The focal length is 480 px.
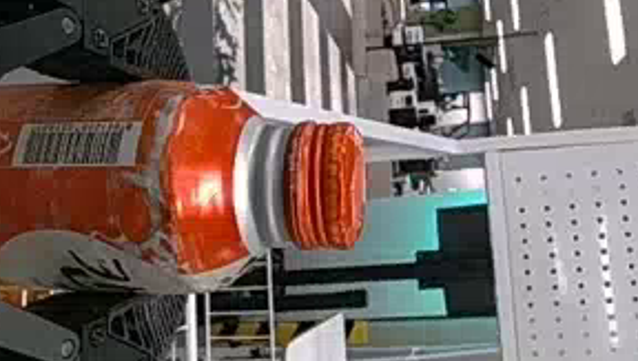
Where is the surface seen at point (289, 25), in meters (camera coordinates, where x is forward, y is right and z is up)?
(3.814, -0.226, 1.217)

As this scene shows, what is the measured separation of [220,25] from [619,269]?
2583 millimetres

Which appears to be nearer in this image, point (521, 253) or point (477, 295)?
point (521, 253)

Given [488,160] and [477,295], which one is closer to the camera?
[488,160]

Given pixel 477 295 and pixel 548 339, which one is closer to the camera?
pixel 548 339

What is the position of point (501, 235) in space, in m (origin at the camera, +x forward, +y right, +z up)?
(0.475, 0.187, -0.057)

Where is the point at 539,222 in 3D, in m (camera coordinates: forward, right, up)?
(0.467, 0.224, -0.043)

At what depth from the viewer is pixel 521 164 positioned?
0.478 m

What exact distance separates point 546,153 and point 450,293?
1.000 m

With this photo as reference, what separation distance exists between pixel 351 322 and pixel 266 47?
1990mm

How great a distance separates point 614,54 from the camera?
3613 mm

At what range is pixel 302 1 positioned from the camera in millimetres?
4224

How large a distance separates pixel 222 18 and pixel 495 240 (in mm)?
2547

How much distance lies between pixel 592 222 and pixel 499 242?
3.67 inches

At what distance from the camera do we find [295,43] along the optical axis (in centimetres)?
393.5

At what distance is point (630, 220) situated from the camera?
1.461ft

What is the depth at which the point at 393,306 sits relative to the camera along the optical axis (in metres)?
2.106

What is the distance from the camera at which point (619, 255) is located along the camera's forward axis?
444 millimetres

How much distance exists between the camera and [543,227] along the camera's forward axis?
465 millimetres

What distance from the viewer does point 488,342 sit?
6.343 ft

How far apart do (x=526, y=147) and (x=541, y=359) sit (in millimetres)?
214
